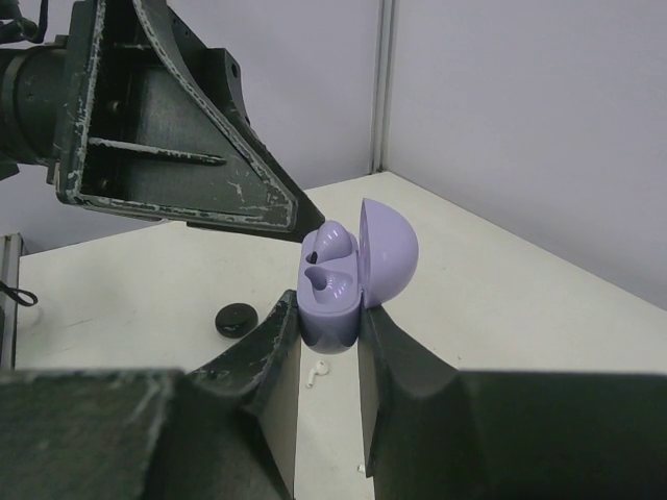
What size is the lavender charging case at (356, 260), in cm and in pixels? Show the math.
Real size ≈ 4.6 cm
Opposite edges: (301, 321), (400, 213)
Size in pixels = sqrt((400 - 301)^2 + (321 - 213)^2) = 147 px
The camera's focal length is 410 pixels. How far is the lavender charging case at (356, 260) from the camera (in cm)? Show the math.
Depth = focal length * real size / size in pixels = 410 * 4.6 / 147 = 12.8 cm
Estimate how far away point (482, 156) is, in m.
0.722
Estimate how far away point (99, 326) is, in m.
0.474
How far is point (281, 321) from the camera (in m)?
0.111
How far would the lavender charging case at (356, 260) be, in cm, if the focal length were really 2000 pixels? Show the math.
Depth = focal length * real size / size in pixels = 2000 * 4.6 / 147 = 62.6 cm
